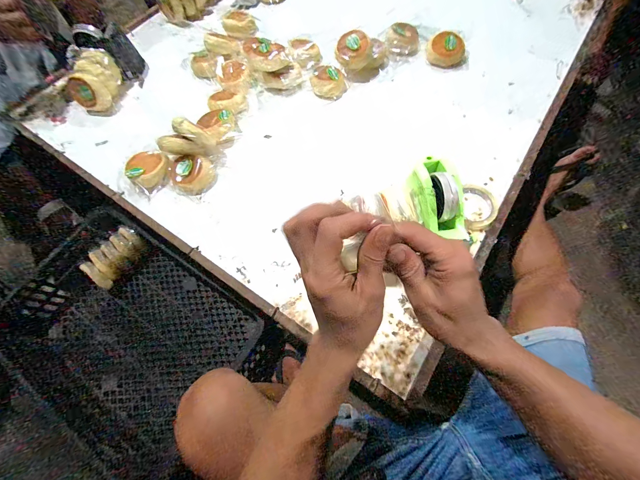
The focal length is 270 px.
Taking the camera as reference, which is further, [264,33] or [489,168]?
[264,33]

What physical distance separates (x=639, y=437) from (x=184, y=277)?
938 millimetres

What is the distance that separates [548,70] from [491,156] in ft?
1.071

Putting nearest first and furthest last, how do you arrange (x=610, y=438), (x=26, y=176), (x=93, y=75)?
(x=610, y=438)
(x=93, y=75)
(x=26, y=176)

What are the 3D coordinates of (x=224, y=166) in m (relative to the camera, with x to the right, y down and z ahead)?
(-0.218, -0.167, 0.614)

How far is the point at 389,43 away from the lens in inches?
27.91

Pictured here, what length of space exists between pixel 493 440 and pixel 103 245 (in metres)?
0.989

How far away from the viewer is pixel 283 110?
67.1 centimetres

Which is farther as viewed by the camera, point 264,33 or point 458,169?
point 264,33

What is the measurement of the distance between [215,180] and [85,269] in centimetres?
49.1

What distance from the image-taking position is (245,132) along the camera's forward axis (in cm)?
66.2

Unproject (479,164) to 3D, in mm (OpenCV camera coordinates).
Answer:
(351, -166, 593)

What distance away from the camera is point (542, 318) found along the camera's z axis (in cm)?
54.0

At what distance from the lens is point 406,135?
640mm

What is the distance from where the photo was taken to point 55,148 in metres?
0.655

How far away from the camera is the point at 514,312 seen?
0.582m

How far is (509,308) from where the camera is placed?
1.963ft

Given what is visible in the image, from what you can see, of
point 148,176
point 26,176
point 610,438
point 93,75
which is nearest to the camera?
point 610,438

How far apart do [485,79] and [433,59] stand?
0.472ft

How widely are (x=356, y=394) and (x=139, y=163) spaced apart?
619 millimetres

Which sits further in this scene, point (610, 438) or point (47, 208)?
point (47, 208)

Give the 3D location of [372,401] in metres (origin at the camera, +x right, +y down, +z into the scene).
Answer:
(0.082, 0.252, 0.420)

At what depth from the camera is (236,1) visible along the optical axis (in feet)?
2.837
